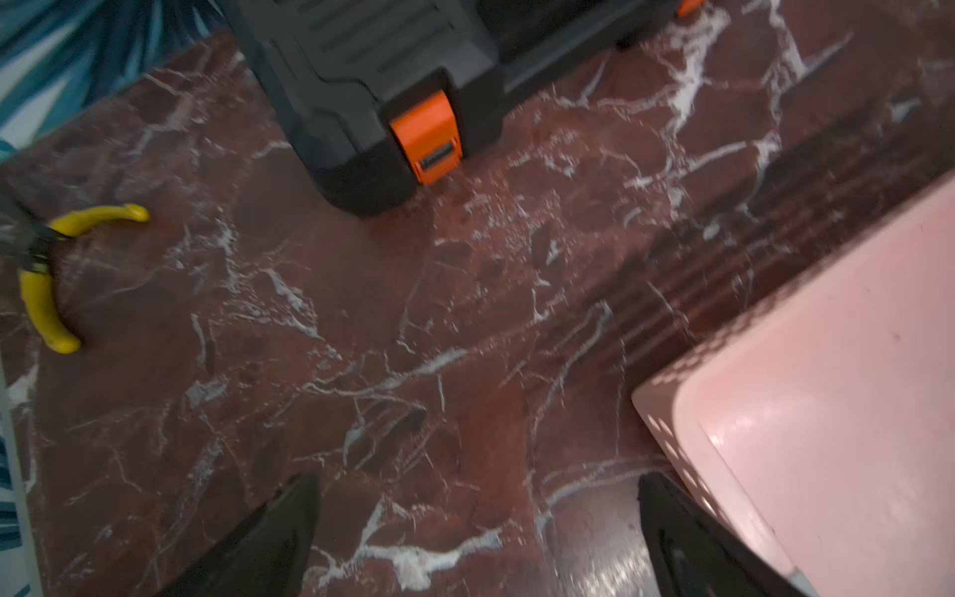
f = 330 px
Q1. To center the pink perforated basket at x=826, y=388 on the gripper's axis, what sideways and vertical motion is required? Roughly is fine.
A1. The gripper should go 21 centimetres right and 4 centimetres down.

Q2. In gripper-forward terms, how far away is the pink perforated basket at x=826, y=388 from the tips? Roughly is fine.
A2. About 9 centimetres along the axis.

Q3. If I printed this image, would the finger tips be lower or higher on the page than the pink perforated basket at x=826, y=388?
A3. The finger tips are lower in the image.

